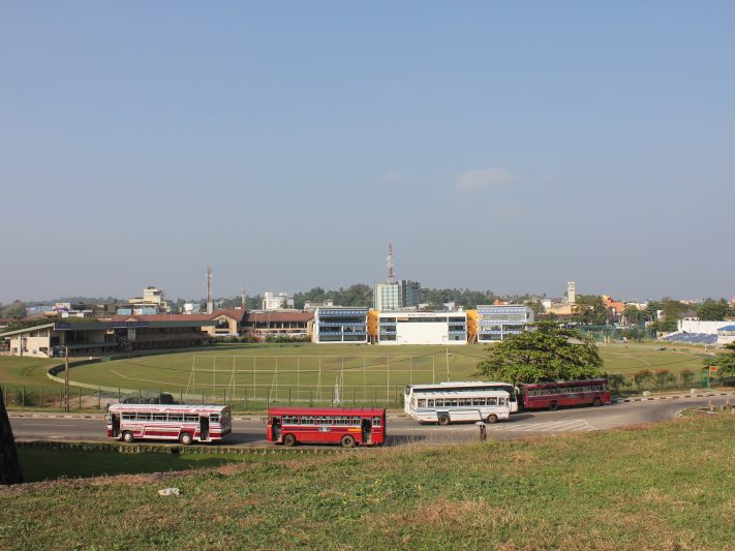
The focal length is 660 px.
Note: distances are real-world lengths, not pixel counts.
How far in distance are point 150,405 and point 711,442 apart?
29.6 meters

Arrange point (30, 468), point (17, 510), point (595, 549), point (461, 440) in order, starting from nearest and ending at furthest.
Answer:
point (595, 549), point (17, 510), point (30, 468), point (461, 440)

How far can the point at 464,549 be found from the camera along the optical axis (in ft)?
46.1

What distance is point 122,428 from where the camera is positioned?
38531 millimetres

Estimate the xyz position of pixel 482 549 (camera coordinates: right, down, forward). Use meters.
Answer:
(2.46, 5.87, 14.02)

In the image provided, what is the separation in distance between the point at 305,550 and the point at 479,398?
32.4 metres

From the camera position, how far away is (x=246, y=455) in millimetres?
34680

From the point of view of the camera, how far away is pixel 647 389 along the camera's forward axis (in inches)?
2340

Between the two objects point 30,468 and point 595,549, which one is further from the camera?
point 30,468

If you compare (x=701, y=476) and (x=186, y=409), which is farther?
(x=186, y=409)

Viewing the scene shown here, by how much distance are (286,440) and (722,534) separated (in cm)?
2666

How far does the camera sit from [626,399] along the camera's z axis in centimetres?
5500

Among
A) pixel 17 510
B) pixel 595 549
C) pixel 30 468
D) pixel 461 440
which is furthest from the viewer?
pixel 461 440

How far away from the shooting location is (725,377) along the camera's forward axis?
65.8 meters

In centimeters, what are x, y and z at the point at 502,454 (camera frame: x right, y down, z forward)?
(552, 729, 2665)

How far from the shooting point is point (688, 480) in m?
19.8

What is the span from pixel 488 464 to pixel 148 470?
51.6 ft

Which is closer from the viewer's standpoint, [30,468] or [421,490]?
[421,490]

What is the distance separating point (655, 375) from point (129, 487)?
5399 centimetres

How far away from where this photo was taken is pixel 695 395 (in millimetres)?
55412

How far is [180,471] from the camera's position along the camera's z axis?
25798 millimetres

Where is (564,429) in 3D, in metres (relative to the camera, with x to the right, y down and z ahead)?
(12.39, 9.68, 41.05)

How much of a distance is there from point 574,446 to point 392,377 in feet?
153
